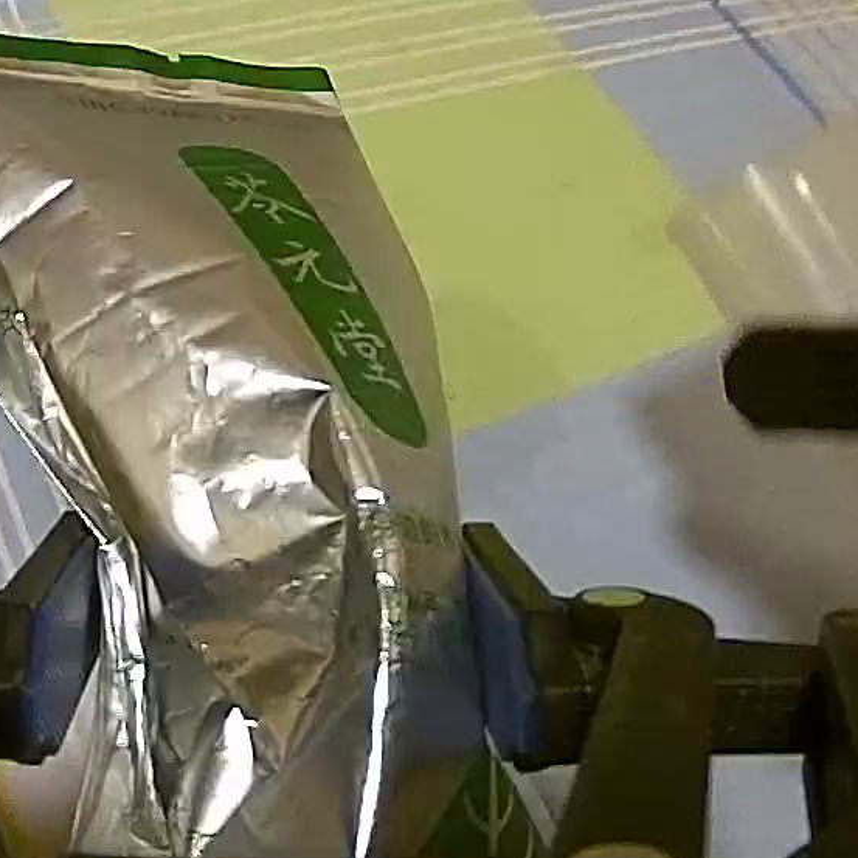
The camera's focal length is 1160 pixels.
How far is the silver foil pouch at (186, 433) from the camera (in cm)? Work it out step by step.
Actual size ≈ 5.1 cm
Edge pixels: (47, 463), (439, 381)
Size in pixels = √((439 - 47)² + (463 - 381)²) = 400 px
Distance = focal length · actual size / size in pixels = 1160 · 5.1 / 400 = 14.8 cm
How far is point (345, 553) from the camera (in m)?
0.13
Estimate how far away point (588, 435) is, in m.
0.26
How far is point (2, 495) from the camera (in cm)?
23.0
